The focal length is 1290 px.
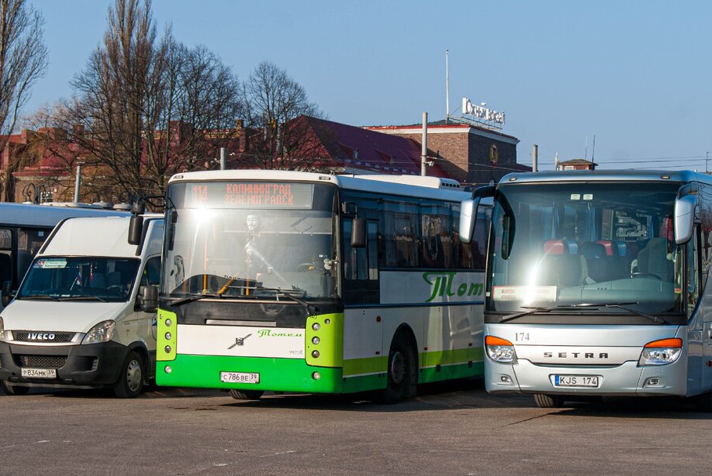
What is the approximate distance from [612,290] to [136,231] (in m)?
6.47

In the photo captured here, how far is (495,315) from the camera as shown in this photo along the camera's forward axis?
51.0 ft

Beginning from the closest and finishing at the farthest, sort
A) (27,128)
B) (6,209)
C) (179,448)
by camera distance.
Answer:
(179,448) < (6,209) < (27,128)

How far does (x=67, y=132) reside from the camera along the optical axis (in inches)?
2458

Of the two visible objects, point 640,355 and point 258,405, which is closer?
point 640,355

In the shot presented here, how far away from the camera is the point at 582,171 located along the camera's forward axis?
15.7 meters

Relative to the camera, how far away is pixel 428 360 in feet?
62.6

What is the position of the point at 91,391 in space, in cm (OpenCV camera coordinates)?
(-411, 239, 2018)

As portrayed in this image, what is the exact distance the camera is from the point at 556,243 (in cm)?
1534

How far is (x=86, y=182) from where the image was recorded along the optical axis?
61687mm

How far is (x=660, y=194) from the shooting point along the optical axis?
50.3 ft

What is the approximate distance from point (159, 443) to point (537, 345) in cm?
471

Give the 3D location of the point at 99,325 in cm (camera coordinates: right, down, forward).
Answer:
(-362, 123, 1838)

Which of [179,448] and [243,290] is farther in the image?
[243,290]

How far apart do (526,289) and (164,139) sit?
159 ft

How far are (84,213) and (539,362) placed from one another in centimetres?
1157

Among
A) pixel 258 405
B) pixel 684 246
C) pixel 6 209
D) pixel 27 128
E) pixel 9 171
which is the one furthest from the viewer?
pixel 27 128

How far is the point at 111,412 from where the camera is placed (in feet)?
53.9

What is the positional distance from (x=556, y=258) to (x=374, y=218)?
314 cm

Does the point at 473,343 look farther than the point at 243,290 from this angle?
Yes

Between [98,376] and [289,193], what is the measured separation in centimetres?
410

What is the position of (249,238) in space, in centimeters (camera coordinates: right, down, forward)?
(-135, 0, 1648)

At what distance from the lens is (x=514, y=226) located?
15.7 meters
